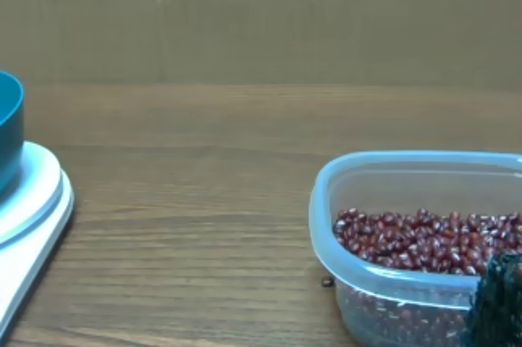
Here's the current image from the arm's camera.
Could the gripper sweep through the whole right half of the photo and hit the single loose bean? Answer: Yes.
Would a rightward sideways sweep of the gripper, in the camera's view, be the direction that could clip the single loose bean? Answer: Yes.
